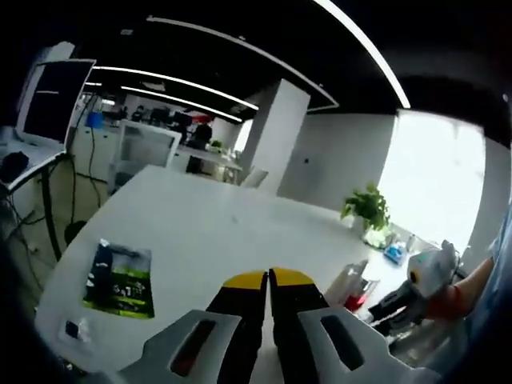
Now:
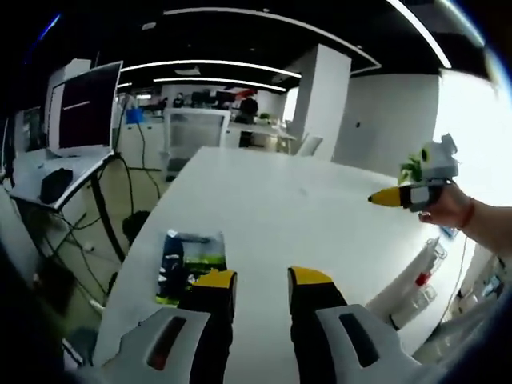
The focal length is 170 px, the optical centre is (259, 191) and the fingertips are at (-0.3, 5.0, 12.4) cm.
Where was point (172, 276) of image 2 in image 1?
[99, 283]
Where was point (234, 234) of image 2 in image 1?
[162, 252]
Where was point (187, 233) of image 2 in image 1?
[118, 245]
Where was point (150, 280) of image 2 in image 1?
[79, 284]
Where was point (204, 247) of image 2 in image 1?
[131, 261]
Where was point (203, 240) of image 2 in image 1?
[132, 254]
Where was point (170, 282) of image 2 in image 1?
[97, 288]
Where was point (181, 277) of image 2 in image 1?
[107, 285]
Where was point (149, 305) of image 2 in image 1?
[77, 307]
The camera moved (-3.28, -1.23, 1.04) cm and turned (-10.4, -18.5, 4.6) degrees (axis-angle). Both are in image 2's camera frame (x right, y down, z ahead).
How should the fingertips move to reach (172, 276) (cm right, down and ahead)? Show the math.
Match in image 1: (99, 283)
Lens distortion: too large to triangulate
Estimated depth ≈ 21.9 cm
Right of the camera ≈ -13.7 cm
Down from the camera ≈ 13.5 cm
From the fingertips = (right, down, depth) - fingertips = (-13.7, 13.5, 21.9) - (-0.3, 5.0, 12.4) = (-13.4, 8.5, 9.5) cm
If I closed now, would that point be between the fingertips? no
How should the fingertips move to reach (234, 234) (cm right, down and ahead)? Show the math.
Match in image 1: (162, 252)
Lens distortion: too large to triangulate
Estimated depth ≈ 34.6 cm
Right of the camera = (x - centre x) * depth / focal length = (234 - 259) * 34.6 / 170 = -5.1 cm
Down from the camera = (y - centre y) * depth / focal length = (234 - 191) * 34.6 / 170 = 8.8 cm
From the fingertips = (right, down, depth) - fingertips = (-5.1, 8.8, 34.6) - (-0.3, 5.0, 12.4) = (-4.8, 3.8, 22.2) cm
If I closed now, would that point be between the fingertips? no
